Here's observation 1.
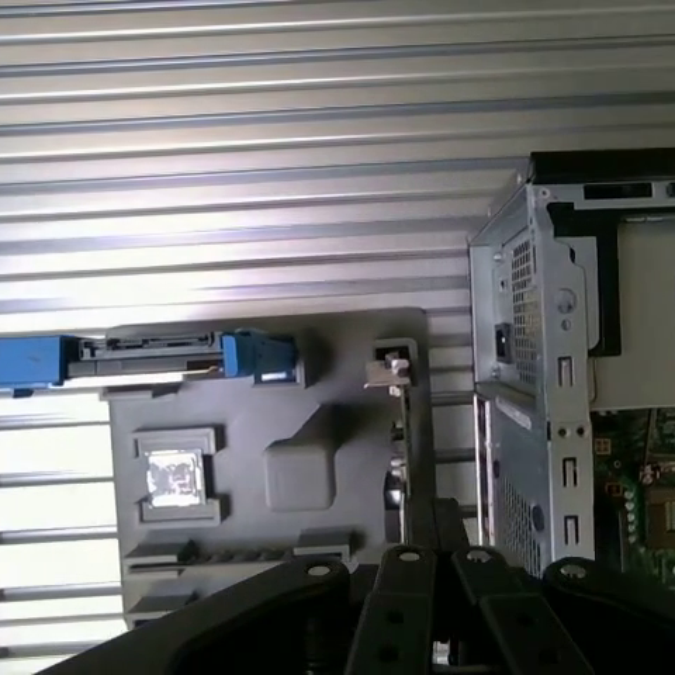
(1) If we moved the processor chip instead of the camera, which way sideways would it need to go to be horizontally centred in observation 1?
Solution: Right
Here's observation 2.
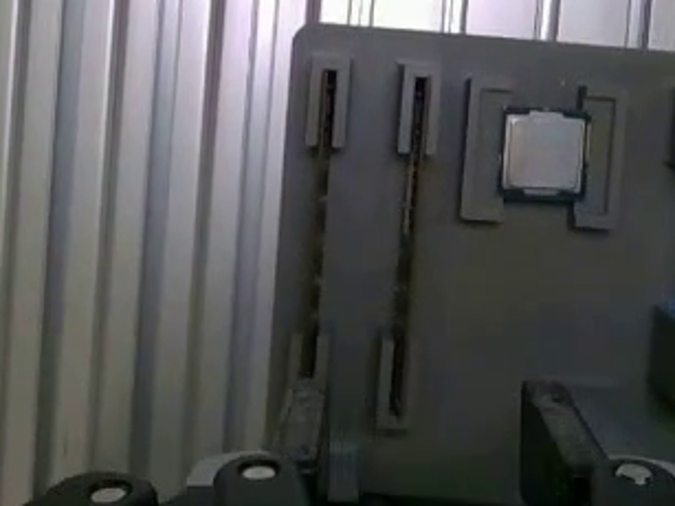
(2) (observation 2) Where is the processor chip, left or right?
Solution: Right
